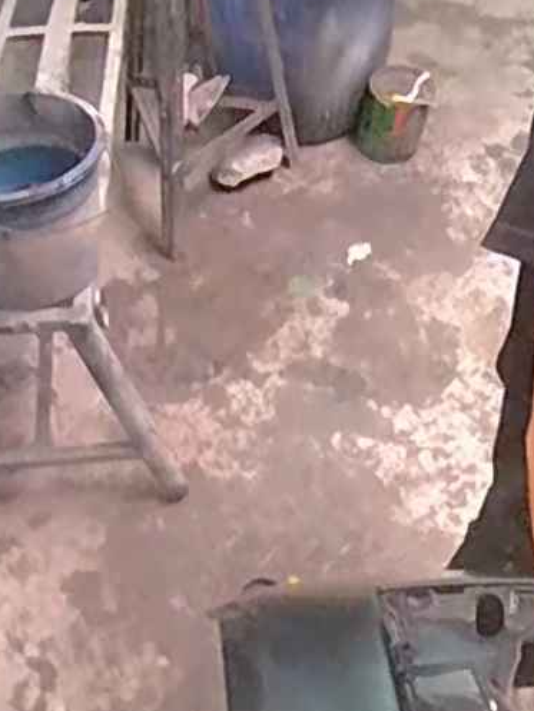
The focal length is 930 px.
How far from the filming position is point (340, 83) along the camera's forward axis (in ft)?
7.105

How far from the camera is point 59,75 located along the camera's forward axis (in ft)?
5.423

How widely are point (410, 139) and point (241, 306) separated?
587 mm

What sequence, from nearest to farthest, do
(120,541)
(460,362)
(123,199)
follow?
(120,541) → (460,362) → (123,199)

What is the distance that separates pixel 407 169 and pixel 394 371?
0.579m

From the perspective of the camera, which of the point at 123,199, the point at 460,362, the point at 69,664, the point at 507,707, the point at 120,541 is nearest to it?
the point at 507,707

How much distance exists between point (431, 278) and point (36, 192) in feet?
3.752

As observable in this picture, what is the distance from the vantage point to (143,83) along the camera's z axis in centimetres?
208.8

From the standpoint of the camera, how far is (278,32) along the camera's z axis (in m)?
1.983

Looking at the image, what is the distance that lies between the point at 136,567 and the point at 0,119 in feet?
2.587

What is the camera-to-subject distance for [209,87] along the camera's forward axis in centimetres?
212.6

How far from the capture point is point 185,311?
206.8 cm

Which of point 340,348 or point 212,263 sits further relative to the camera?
point 212,263

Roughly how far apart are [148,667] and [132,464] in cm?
36.5

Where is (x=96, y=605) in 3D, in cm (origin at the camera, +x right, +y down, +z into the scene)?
(-28.2, 41.3, 158.5)

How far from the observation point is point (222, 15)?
6.501 feet

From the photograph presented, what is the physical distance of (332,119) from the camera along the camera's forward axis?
2.281m

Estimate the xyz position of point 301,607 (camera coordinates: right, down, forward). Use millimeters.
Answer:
(27, 199, 756)

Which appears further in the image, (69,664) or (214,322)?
(214,322)

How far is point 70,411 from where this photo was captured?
1875 mm

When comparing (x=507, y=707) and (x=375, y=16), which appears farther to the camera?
(x=375, y=16)

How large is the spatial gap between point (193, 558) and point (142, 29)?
1110mm

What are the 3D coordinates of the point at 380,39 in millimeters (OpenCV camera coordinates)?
(260, -727, 2096)
